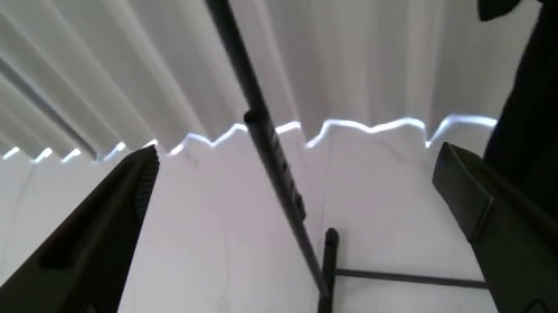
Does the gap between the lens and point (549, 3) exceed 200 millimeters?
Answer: yes
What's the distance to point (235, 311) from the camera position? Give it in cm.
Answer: 103.4 centimeters
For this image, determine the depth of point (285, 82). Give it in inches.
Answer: 48.8 inches
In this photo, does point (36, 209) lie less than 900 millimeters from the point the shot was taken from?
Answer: no
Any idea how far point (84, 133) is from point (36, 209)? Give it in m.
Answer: 0.365 meters
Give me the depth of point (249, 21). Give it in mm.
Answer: 1089 millimeters
